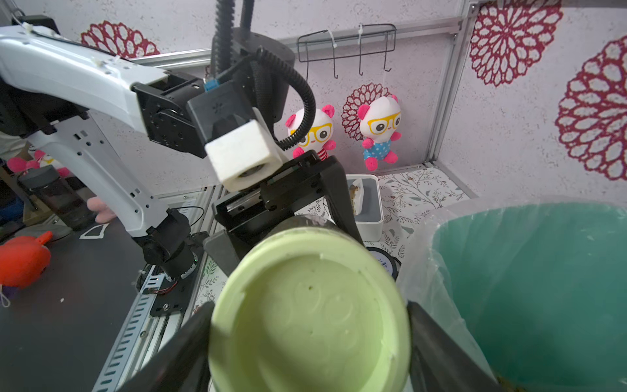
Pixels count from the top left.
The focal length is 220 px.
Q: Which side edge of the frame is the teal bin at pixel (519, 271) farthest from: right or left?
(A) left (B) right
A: (A)
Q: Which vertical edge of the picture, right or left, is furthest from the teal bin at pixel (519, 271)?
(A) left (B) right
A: (A)
